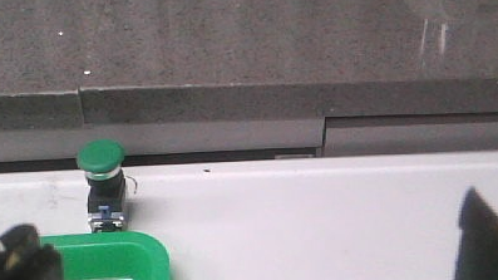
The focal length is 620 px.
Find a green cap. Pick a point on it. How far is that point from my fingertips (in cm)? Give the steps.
Where the fingertips would meet: at (256, 264), depth: about 11.7 cm
Green cap: at (100, 156), depth: about 50.7 cm
Ahead = object depth - fingertip depth = 50.7 - 11.7 = 39.0 cm
Right of the fingertips: about -11.8 cm
Down from the fingertips: about 1.9 cm
Total distance = sqrt(ahead^2 + right^2 + down^2) = sqrt(39.0^2 + (-11.8)^2 + 1.9^2) = 40.8 cm
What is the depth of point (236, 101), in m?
0.569
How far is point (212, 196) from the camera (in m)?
0.573
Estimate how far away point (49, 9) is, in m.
0.691
